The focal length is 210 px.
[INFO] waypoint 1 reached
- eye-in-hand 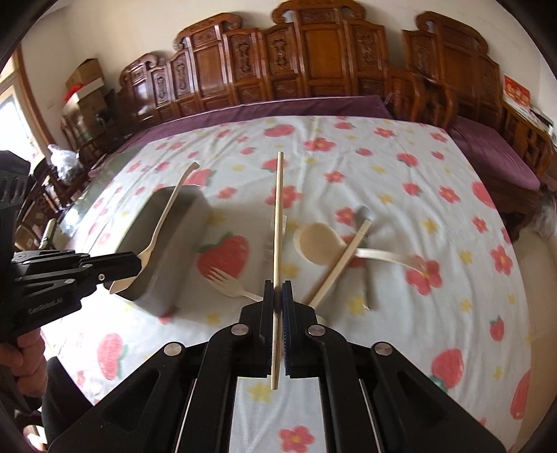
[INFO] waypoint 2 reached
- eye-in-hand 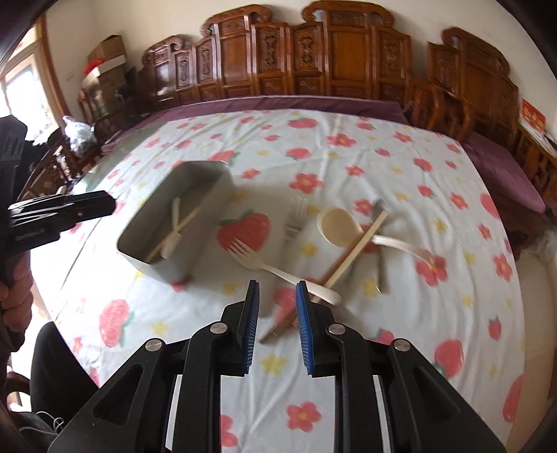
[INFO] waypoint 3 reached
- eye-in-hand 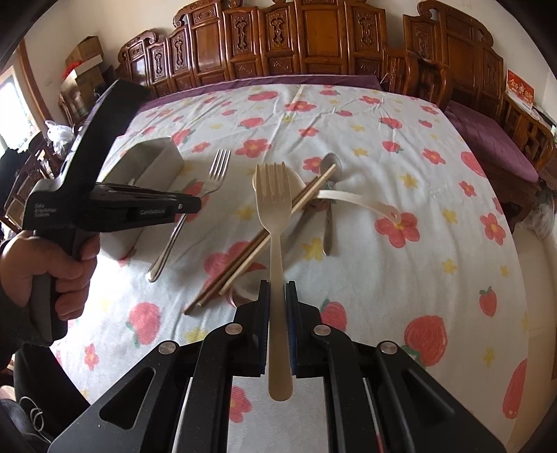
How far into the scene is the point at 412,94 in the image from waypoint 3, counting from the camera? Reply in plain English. The z-distance from the camera to the point at 412,94 in the image from waypoint 3 is 0.468 m.
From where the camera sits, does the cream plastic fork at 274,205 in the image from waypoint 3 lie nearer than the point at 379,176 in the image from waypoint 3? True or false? true
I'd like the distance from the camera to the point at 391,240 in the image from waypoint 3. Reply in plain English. The range from the camera to the point at 391,240 in the image from waypoint 3 is 0.201 m.
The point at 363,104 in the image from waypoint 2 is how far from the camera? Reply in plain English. The image puts the point at 363,104 in the image from waypoint 2 at a depth of 0.874 m.
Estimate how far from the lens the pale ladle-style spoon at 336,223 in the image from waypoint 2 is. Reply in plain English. The z-distance from the camera to the pale ladle-style spoon at 336,223 in the image from waypoint 2 is 0.272 m.
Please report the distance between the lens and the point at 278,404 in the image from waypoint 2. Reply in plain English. The estimated depth of the point at 278,404 in the image from waypoint 2 from the camera is 0.165 m.
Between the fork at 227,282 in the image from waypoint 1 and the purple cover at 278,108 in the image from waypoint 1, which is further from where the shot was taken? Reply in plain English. Between the purple cover at 278,108 in the image from waypoint 1 and the fork at 227,282 in the image from waypoint 1, the greater distance from the camera belongs to the purple cover.
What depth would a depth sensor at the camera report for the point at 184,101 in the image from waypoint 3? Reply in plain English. Relative to the camera, the point at 184,101 in the image from waypoint 3 sits at a depth of 0.577 m.
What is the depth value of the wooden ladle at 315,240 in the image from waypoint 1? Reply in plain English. The camera depth at the wooden ladle at 315,240 in the image from waypoint 1 is 0.260 m.
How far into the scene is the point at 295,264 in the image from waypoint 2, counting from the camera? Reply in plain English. Seen from the camera, the point at 295,264 in the image from waypoint 2 lies at a depth of 0.265 m.
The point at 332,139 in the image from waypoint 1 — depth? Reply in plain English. The estimated depth of the point at 332,139 in the image from waypoint 1 from the camera is 0.444 m.
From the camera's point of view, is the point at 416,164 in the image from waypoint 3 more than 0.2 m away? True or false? true
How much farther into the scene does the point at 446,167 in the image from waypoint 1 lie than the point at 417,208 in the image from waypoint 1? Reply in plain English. With the point at 417,208 in the image from waypoint 1 set to zero depth, the point at 446,167 in the image from waypoint 1 sits at 0.049 m.
